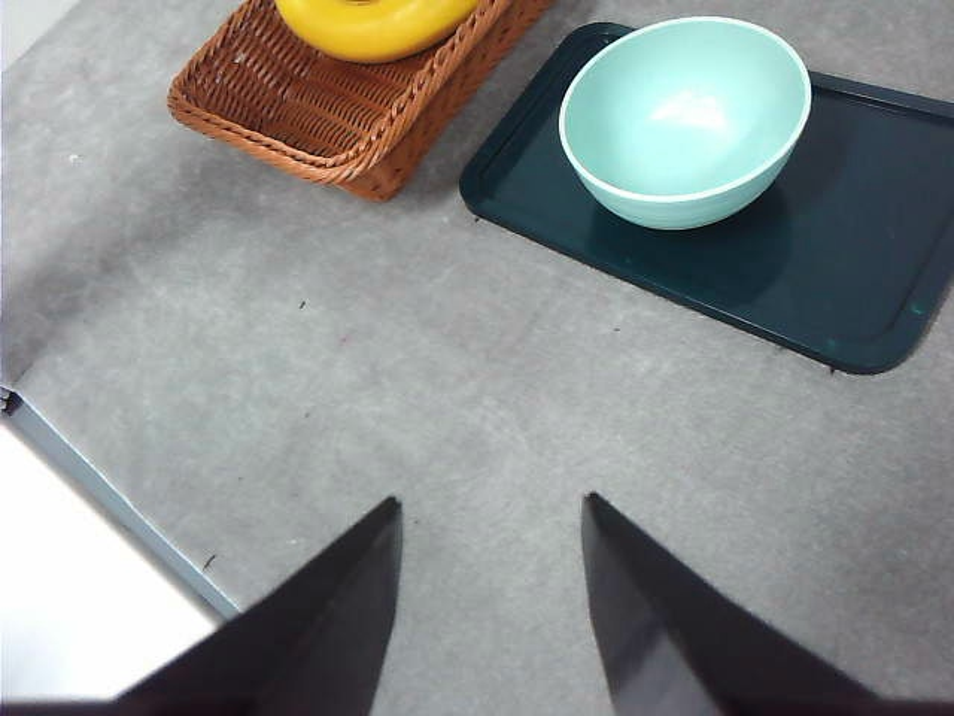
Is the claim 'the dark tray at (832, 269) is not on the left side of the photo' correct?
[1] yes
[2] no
[1] yes
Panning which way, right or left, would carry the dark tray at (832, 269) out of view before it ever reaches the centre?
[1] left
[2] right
[1] left
